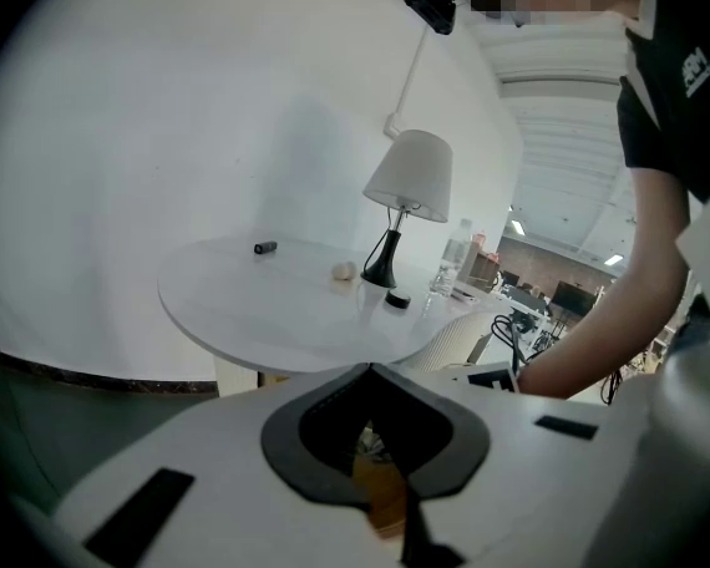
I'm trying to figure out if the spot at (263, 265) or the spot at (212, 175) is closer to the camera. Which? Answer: the spot at (263, 265)
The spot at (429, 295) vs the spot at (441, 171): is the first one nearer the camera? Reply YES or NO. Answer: NO
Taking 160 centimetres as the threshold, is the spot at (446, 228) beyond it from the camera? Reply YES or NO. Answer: NO
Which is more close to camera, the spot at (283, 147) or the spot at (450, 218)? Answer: the spot at (283, 147)
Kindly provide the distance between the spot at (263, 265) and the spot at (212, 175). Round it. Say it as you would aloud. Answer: forty centimetres
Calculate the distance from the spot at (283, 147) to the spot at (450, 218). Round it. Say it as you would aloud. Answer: one hundred six centimetres
